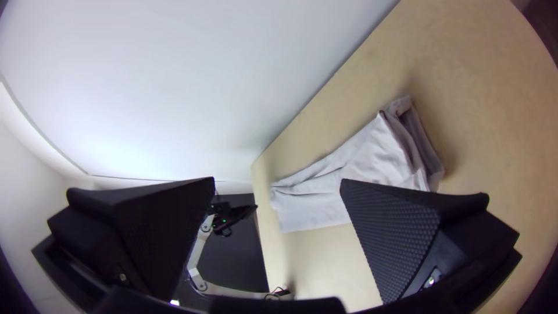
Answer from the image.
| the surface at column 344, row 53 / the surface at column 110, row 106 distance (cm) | 70.1 |
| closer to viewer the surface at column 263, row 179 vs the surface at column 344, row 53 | surface at column 344, row 53 |
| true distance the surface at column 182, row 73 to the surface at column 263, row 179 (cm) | 63.4 |
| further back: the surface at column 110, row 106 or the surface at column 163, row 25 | surface at column 110, row 106 |
